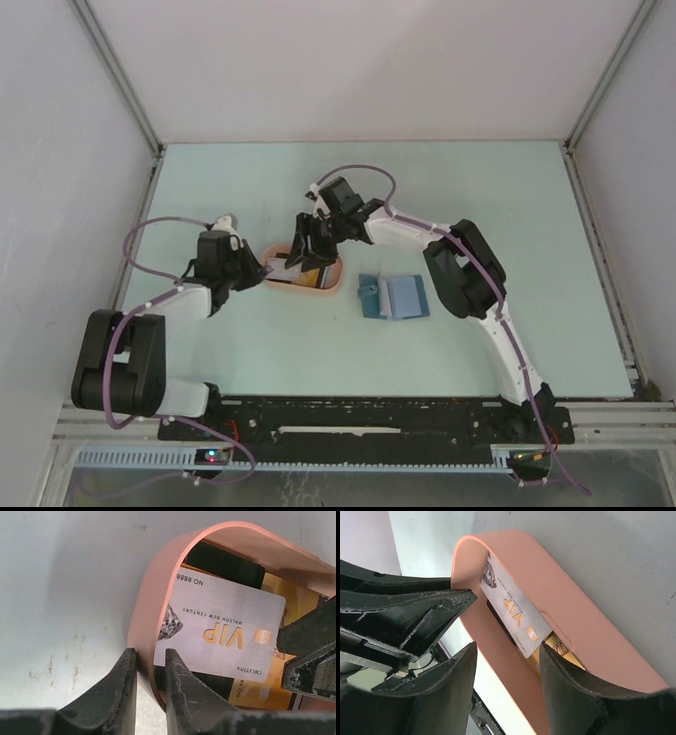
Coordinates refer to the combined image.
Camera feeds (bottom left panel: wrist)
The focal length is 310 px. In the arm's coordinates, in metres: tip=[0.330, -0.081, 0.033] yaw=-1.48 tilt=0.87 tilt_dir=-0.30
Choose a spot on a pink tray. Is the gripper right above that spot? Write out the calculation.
Pink tray: at (143, 610)
Going straight down, the gripper lands at: (133, 646)
Error right in the picture: about -0.003 m
Error up in the picture: about 0.021 m
Picture right, in the arm's axes = (cos(yaw), sin(yaw)) = (cos(-1.48), sin(-1.48)) = (0.091, -0.996)
Picture up, in the arm's axes = (-sin(yaw), cos(yaw)) = (0.996, 0.091)
Move = error right * picture right + error up * picture up = -0.003 * (0.091, -0.996) + 0.021 * (0.996, 0.091) = (0.021, 0.005) m
Goal = tip + move = (0.330, -0.081) + (0.021, 0.005) = (0.351, -0.076) m
Length of the move = sqrt(0.021^2 + 0.005^2) = 0.022 m
Lined up (within 0.02 m)? 0.022 >= 0.02, so no
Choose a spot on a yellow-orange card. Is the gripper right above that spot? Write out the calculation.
Yellow-orange card: at (296, 600)
Going straight down, the gripper lands at: (133, 646)
Error right in the picture: about 0.106 m
Error up in the picture: about 0.025 m
Picture right, in the arm's axes = (cos(yaw), sin(yaw)) = (cos(-1.48), sin(-1.48)) = (0.091, -0.996)
Picture up, in the arm's axes = (-sin(yaw), cos(yaw)) = (0.996, 0.091)
Move = error right * picture right + error up * picture up = 0.106 * (0.091, -0.996) + 0.025 * (0.996, 0.091) = (0.035, -0.103) m
Goal = tip + move = (0.330, -0.081) + (0.035, -0.103) = (0.365, -0.184) m
Length of the move = sqrt(0.035^2 + (-0.103)^2) = 0.109 m
Lined up (within 0.02 m)? 0.109 >= 0.02, so no
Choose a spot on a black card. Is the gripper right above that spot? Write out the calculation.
Black card: at (221, 564)
Going straight down, the gripper lands at: (133, 646)
Error right in the picture: about 0.049 m
Error up in the picture: about 0.046 m
Picture right, in the arm's axes = (cos(yaw), sin(yaw)) = (cos(-1.48), sin(-1.48)) = (0.091, -0.996)
Picture up, in the arm's axes = (-sin(yaw), cos(yaw)) = (0.996, 0.091)
Move = error right * picture right + error up * picture up = 0.049 * (0.091, -0.996) + 0.046 * (0.996, 0.091) = (0.050, -0.045) m
Goal = tip + move = (0.330, -0.081) + (0.050, -0.045) = (0.380, -0.126) m
Length of the move = sqrt(0.050^2 + (-0.045)^2) = 0.067 m
Lined up (within 0.02 m)? 0.067 >= 0.02, so no
